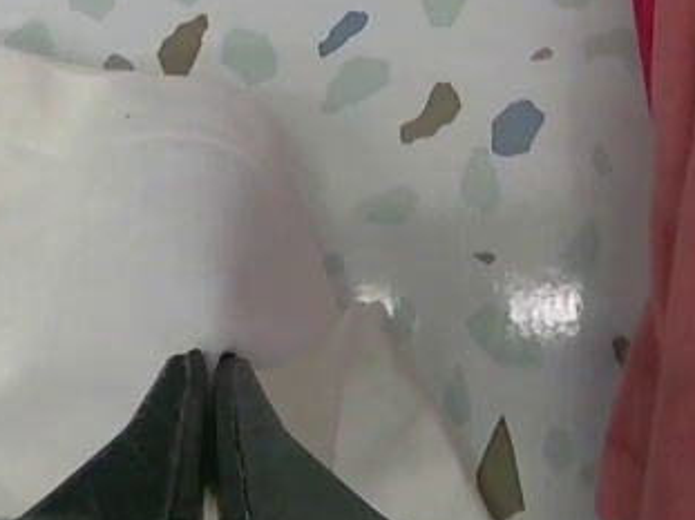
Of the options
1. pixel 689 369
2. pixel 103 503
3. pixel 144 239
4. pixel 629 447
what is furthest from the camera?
pixel 144 239

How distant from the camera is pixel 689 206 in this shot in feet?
0.572

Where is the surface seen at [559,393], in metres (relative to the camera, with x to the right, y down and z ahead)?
(0.054, 0.035, 0.237)

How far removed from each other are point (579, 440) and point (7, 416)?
158 mm

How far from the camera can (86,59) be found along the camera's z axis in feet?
0.834

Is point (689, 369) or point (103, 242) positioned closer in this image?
point (689, 369)

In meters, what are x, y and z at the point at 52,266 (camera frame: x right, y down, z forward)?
(-0.085, 0.002, 0.245)

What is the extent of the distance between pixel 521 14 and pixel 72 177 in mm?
132

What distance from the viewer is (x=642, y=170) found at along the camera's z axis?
0.238m

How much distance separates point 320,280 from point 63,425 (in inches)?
3.27

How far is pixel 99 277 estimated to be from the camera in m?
0.239

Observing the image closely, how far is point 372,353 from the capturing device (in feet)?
0.783

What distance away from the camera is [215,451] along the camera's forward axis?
102 mm

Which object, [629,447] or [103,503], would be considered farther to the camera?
[629,447]

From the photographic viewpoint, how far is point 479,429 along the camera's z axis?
0.239 metres

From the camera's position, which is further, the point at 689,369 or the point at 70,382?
the point at 70,382

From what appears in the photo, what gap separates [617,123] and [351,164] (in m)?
0.069

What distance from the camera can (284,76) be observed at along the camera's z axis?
24.8 centimetres

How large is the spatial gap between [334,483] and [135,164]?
0.168 metres

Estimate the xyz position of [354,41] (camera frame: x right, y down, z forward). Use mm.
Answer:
(1, -60, 247)

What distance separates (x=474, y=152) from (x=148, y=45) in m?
0.098

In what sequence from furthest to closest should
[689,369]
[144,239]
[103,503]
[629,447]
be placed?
[144,239]
[629,447]
[689,369]
[103,503]

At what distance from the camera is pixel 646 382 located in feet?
0.649
